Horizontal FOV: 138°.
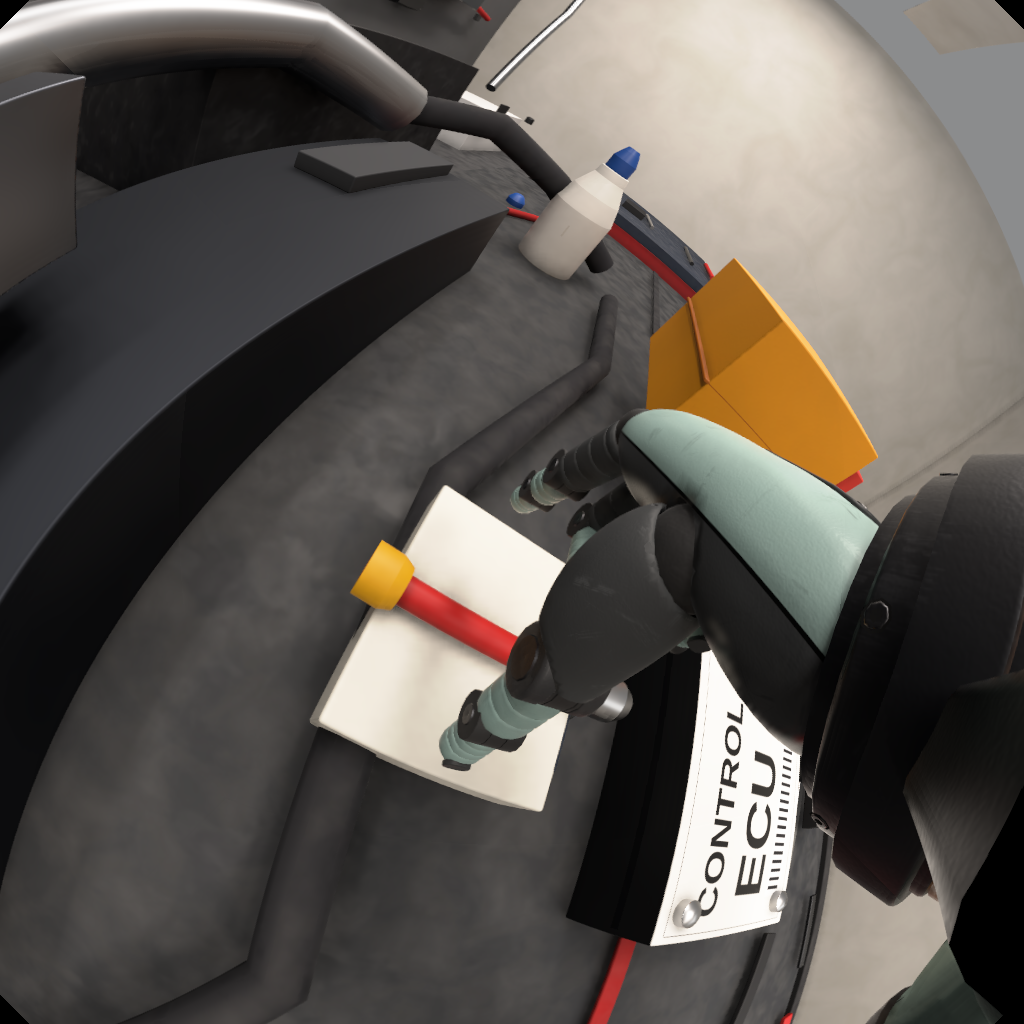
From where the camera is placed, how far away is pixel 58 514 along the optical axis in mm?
96

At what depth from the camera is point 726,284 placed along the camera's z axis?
419mm

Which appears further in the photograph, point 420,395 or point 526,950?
point 420,395

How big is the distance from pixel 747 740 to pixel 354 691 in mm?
312

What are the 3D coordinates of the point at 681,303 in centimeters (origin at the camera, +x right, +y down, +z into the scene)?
(57.9, -71.2, 124.9)

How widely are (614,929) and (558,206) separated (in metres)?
0.94

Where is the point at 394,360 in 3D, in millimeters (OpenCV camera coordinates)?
(-119, -153, 400)

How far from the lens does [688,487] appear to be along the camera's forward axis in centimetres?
7.7

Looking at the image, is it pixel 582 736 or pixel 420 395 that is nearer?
pixel 582 736

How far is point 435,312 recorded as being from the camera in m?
0.47

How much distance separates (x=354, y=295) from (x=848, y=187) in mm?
3057

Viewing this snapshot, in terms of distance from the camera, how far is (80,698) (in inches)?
5.42

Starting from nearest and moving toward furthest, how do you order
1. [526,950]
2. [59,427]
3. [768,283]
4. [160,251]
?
[59,427] < [160,251] < [526,950] < [768,283]

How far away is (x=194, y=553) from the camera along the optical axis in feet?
0.73

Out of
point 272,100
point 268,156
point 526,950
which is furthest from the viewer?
point 272,100

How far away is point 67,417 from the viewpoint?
4.29 inches

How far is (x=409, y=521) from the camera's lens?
0.28 metres

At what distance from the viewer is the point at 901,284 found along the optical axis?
5.513 feet

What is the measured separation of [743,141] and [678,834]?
9.833 ft

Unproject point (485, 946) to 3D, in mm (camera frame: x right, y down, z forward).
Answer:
(-18, 303, 184)

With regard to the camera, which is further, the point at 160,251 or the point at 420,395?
the point at 420,395

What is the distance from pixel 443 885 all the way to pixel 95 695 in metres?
0.25

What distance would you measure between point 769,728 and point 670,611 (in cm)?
2.8
